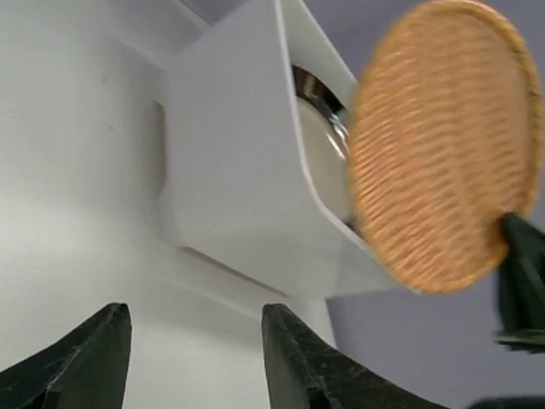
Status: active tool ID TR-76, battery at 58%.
Is the bin seen at (238, 169) less than 50 centimetres from where the fingers end? Format: JSON
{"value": true}
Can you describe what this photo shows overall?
A white, open-topped container sits on a pale surface, with a shiny, rounded metallic item visible inside it. A round, tan woven disc is held near its opening by something dark at the right. Two dark gripper fingers reach in from the bottom edge.
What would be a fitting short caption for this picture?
Woven disc beside a white container
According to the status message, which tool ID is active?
The active tool ID is TR-76.
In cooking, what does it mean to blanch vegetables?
It means briefly boiling them and then cooling them quickly, usually in ice water.
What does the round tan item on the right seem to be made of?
Woven wicker or rattan
